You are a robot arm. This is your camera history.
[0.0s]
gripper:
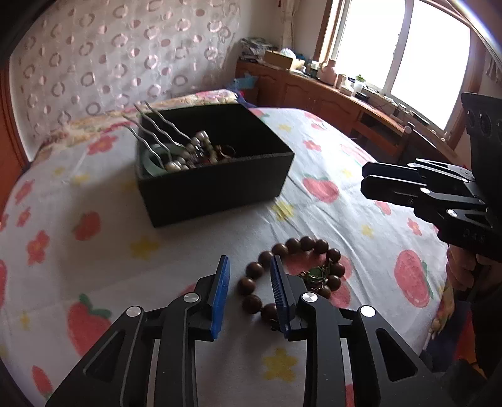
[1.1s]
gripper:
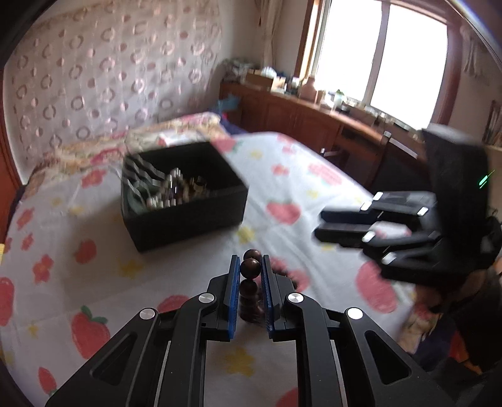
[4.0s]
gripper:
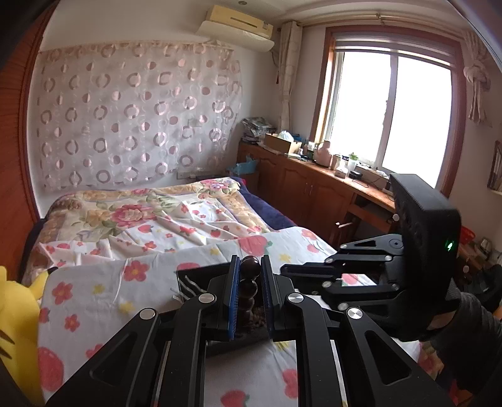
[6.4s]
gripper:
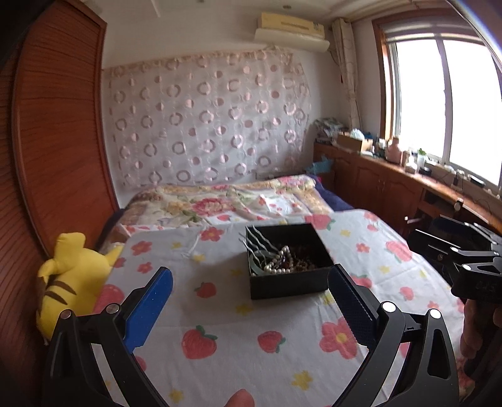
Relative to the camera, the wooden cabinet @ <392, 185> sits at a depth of 117.9 cm.
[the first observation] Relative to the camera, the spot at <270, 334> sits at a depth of 11.4 cm.
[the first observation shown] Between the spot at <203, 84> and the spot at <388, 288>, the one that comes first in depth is the spot at <388, 288>.
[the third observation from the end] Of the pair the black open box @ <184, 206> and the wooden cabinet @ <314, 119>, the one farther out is the wooden cabinet.
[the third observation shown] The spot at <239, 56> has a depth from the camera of 164.8 cm.
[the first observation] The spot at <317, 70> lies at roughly 134.7 cm from the camera.
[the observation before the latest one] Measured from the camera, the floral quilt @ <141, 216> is 92.8 cm away.
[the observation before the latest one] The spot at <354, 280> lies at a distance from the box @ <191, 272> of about 35.2 cm.
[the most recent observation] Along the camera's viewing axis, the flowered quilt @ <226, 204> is 120.7 cm out.
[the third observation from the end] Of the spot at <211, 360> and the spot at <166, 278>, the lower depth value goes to the spot at <211, 360>.
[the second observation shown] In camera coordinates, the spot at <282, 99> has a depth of 139.2 cm.
